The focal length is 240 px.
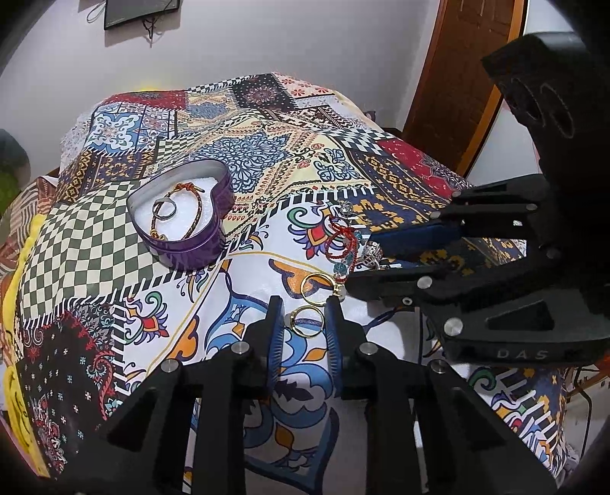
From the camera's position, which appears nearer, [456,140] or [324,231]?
[324,231]

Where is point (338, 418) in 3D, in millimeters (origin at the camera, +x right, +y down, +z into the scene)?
(14, 73, 79)

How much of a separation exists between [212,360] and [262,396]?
21 mm

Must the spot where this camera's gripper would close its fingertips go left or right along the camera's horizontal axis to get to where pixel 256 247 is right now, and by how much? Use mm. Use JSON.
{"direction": "left", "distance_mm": 32}

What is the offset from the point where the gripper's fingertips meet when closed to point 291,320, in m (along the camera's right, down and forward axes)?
(-0.007, 0.004, -0.016)

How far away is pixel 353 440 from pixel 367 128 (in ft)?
1.903

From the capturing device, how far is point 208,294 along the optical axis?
153mm

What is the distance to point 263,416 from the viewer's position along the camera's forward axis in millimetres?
80

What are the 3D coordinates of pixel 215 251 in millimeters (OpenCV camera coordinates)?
(-69, 4, 171)

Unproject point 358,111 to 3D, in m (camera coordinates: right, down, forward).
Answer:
(0.156, -0.394, 0.598)

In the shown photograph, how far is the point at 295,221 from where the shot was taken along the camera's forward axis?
0.161 metres

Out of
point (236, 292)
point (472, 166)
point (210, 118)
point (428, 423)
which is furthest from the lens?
point (472, 166)

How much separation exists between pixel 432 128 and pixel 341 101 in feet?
5.001

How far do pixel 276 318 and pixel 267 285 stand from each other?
3.0 cm

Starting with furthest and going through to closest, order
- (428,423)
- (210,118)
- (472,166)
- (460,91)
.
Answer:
(460,91) → (472,166) → (210,118) → (428,423)

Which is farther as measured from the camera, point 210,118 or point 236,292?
point 210,118

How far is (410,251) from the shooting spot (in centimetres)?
13.7

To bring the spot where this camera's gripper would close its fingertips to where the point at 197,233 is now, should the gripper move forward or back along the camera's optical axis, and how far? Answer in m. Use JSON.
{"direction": "forward", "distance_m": 0.031}

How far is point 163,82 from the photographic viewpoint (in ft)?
2.805

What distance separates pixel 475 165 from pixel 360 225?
1.204m

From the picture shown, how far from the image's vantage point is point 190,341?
0.418 ft

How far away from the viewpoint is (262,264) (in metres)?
0.139

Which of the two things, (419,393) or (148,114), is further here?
(148,114)

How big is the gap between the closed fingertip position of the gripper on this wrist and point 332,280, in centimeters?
2.2

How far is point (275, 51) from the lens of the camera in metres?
1.033

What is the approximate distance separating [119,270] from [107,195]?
13.1cm

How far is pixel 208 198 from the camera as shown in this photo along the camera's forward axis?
0.593 feet
